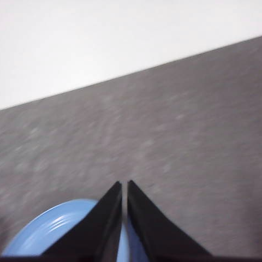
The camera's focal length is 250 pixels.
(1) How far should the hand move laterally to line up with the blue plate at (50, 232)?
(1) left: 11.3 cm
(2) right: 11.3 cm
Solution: 1
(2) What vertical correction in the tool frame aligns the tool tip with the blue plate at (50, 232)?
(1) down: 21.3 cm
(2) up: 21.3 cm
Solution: 1
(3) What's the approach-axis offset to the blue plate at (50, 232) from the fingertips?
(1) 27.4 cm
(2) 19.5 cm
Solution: 2
